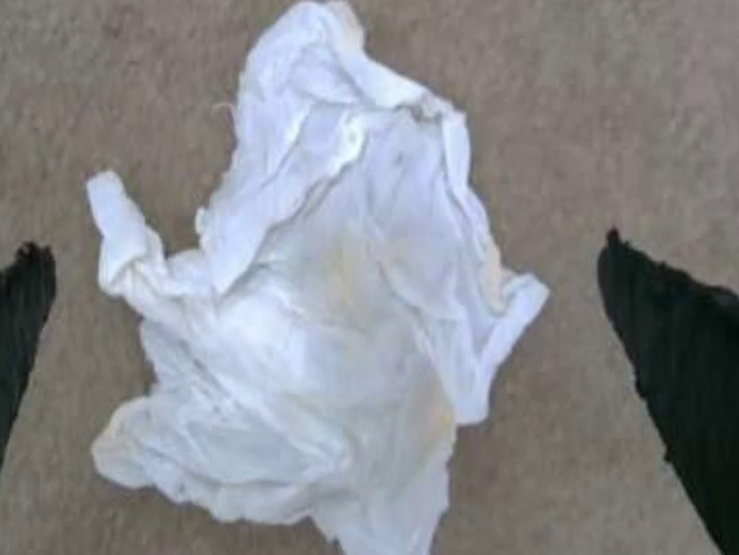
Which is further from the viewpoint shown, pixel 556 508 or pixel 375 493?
pixel 556 508

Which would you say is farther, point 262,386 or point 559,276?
point 559,276

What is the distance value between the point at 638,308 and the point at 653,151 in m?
0.098

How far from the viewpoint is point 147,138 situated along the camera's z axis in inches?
7.37

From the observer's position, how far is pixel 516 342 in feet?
0.636

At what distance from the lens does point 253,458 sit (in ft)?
0.527

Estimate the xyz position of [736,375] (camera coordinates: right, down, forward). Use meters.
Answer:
(0.050, 0.010, 0.100)

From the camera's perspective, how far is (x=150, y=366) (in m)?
0.179

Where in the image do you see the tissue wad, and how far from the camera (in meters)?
(318,292), 0.175 meters

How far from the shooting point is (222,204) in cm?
17.6

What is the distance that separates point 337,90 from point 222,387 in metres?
0.067

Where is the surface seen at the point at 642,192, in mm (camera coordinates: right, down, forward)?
(76, -18, 204)

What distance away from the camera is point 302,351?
0.552 ft

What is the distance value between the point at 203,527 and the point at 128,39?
10.7cm

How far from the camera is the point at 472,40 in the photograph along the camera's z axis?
0.204m

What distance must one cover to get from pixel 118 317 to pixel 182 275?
24 mm

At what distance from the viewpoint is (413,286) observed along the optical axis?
0.596ft
